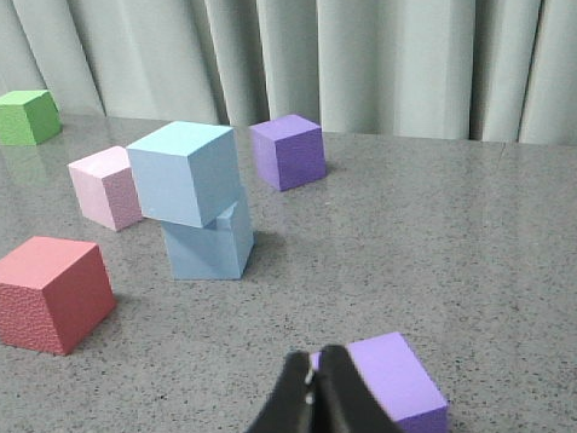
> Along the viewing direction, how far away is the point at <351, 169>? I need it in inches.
Estimated at 26.9 inches.
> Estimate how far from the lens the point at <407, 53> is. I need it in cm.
About 73.3 centimeters.
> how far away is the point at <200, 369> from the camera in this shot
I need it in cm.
41.3 centimeters from the camera.
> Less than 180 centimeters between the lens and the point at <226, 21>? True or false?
True.
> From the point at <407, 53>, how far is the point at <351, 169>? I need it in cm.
Approximately 17.1 centimeters.
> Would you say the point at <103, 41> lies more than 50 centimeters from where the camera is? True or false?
True.
